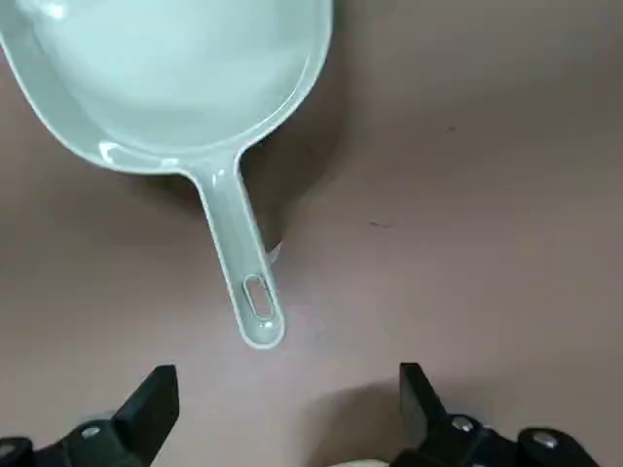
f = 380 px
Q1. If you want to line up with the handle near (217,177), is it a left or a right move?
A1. left

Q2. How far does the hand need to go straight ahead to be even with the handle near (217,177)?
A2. 116 millimetres

